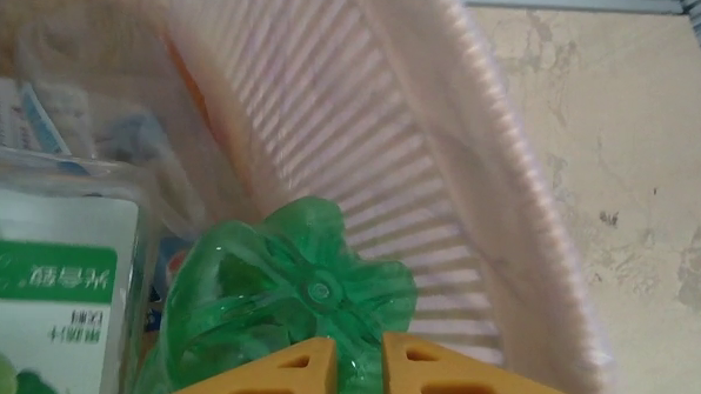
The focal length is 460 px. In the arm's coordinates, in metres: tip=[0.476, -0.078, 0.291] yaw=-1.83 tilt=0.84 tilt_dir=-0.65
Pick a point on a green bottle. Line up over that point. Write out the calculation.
Green bottle: at (262, 288)
Where the gripper would land: (207, 334)
Offset right in the image: about -0.014 m (measured in the arm's xy plane; from this camera angle, the point appears right of the landing spot)
Offset up in the image: about 0.014 m
Image right, in the arm's axes = (cos(yaw), sin(yaw)) = (cos(-1.83), sin(-1.83)) = (-0.256, -0.967)
Image up, in the arm's axes = (-sin(yaw), cos(yaw)) = (0.967, -0.256)
Move = offset right * image right + offset up * image up = -0.014 * (-0.256, -0.967) + 0.014 * (0.967, -0.256) = (0.017, 0.010) m
Goal = tip + move = (0.476, -0.078) + (0.017, 0.010) = (0.493, -0.068) m
Distance to move = sqrt(0.017^2 + 0.010^2) = 0.01972 m
Lined up already (within 0.02 m)? 0.01972 < 0.02, so yes
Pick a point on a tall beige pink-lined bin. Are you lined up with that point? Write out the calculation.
Tall beige pink-lined bin: at (346, 72)
Where the gripper would land: (207, 334)
Offset right in the image: about -0.001 m
Offset up in the image: about 0.067 m
Image right, in the arm's axes = (cos(yaw), sin(yaw)) = (cos(-1.83), sin(-1.83)) = (-0.256, -0.967)
Image up, in the arm's axes = (-sin(yaw), cos(yaw)) = (0.967, -0.256)
Move = offset right * image right + offset up * image up = -0.001 * (-0.256, -0.967) + 0.067 * (0.967, -0.256) = (0.065, -0.016) m
Goal = tip + move = (0.476, -0.078) + (0.065, -0.016) = (0.541, -0.094) m
Distance to move = sqrt(0.065^2 + (-0.016)^2) = 0.067 m
Lined up (within 0.02 m)? 0.067 >= 0.02, so no
